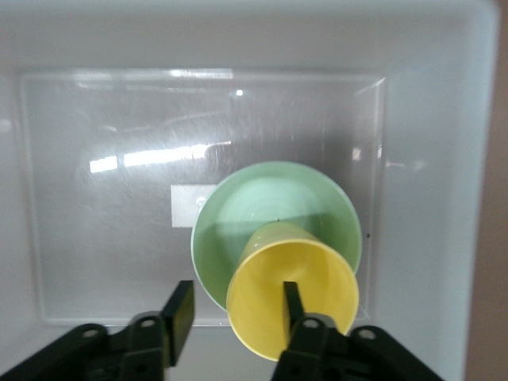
| remaining stroke from the gripper tips to the pale mint-green round bowl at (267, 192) | 3.9 inches |
| remaining stroke from the gripper tips to the cup at (281, 252) | 3.7 inches |
| in-plane offset from the tool axis to the pale mint-green round bowl | 0.7 inches to the right; 2.2 inches up |
